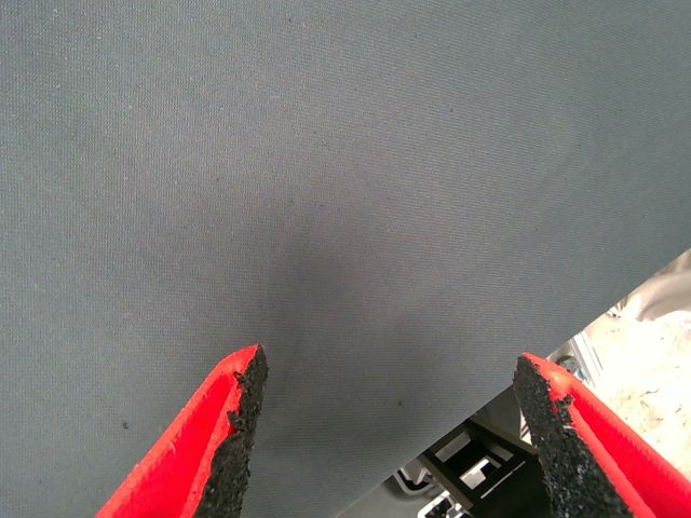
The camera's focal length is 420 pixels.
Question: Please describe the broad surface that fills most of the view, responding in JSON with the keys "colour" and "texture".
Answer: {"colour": "dark grey", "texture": "finely woven or ribbed"}

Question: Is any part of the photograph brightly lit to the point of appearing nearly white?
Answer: Yes, at the right.

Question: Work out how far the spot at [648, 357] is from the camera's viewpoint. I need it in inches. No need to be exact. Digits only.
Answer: 52

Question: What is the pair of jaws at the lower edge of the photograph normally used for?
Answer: Gripping and holding objects.

